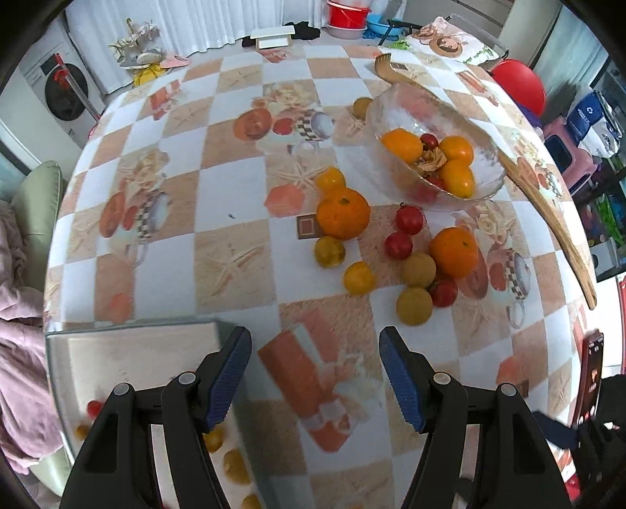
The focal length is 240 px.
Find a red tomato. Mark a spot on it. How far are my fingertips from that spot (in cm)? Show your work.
Where the fingertips would meet: at (314, 330), depth ≈ 13.1 cm
Red tomato: at (398, 246), depth ≈ 16.1 cm
Ahead = object depth − fingertip depth = 16.1 − 13.1 = 3.0 cm
Right of the fingertips ≈ 5.8 cm
Down from the fingertips ≈ -4.9 cm
Total distance = √(ahead² + right² + down²) = √(3.0² + 5.8² + (-4.9)²) = 8.2 cm
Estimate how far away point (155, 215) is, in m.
0.183
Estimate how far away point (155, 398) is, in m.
0.062
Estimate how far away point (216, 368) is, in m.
0.078
